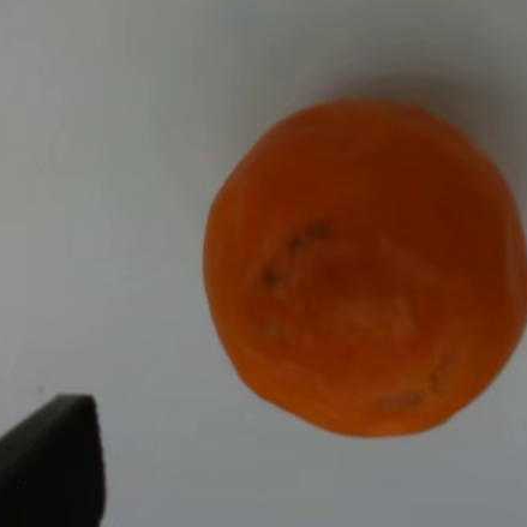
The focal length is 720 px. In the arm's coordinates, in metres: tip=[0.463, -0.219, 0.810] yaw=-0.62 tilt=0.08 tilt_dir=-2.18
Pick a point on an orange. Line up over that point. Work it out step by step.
Orange: at (366, 265)
Where the gripper would land: (354, 351)
Error right in the picture ≈ 0.002 m
Error up in the picture ≈ 0.016 m
Picture right, in the arm's axes = (cos(yaw), sin(yaw)) = (cos(-0.62), sin(-0.62)) = (0.814, -0.581)
Picture up, in the arm's axes = (-sin(yaw), cos(yaw)) = (0.581, 0.814)
Move = error right × picture right + error up × picture up = 0.002 × (0.814, -0.581) + 0.016 × (0.581, 0.814) = (0.011, 0.012) m
New position = tip + move = (0.463, -0.219) + (0.011, 0.012) = (0.474, -0.207) m
Length of the move = √(0.011² + 0.012²) = 0.016 m
Lined up before the move (within 0.02 m)? 0.016 < 0.02, so yes
